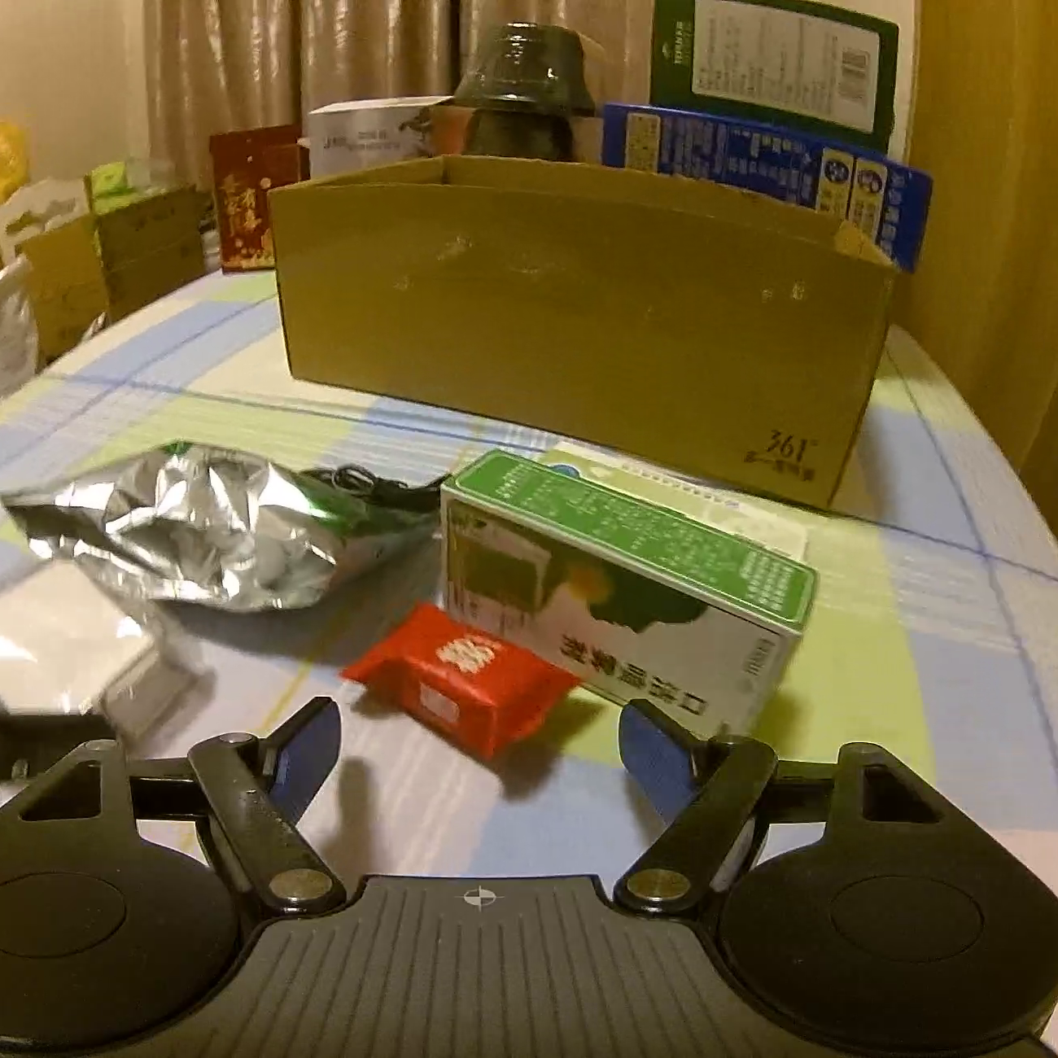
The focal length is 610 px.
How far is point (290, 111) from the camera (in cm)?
124.7
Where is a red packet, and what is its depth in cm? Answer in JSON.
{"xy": [487, 692], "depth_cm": 16.1}
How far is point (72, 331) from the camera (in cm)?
99.5
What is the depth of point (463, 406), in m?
0.335
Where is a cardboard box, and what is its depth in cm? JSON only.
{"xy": [699, 328], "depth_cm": 24.7}
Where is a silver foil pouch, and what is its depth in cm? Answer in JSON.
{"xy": [184, 519], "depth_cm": 20.2}
